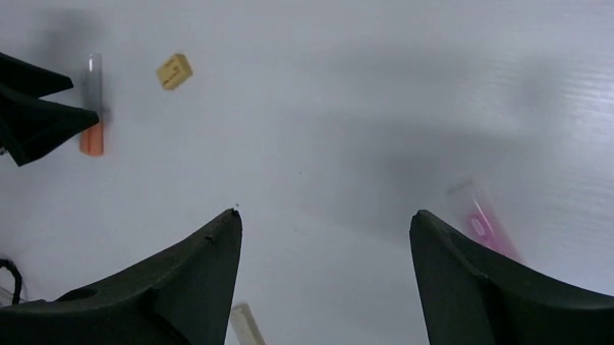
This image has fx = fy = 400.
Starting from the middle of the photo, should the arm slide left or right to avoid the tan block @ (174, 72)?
right
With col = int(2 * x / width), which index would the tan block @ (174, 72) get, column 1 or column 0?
column 0
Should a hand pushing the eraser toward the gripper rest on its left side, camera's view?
yes
